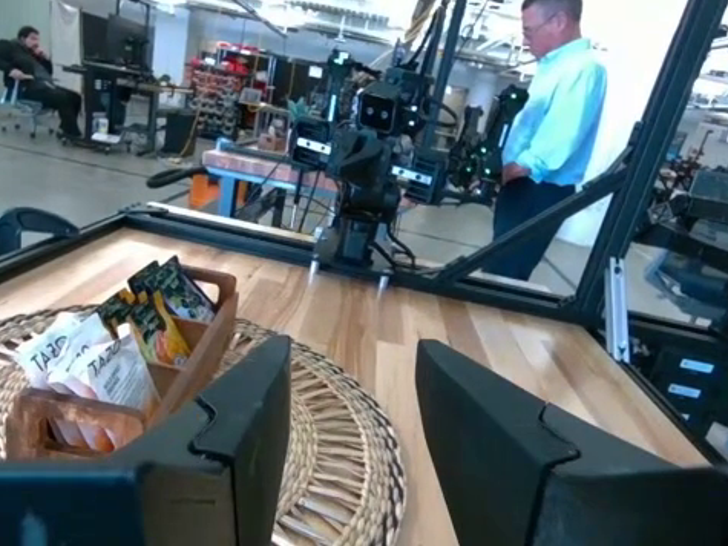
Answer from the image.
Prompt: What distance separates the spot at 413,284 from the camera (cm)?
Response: 77.5 cm

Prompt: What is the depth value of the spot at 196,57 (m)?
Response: 4.516 m

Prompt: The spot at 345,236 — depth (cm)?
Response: 76.5 cm

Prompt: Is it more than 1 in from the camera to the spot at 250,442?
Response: yes

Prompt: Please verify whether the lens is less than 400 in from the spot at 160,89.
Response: yes

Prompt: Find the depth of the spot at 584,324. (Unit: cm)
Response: 78.3 cm

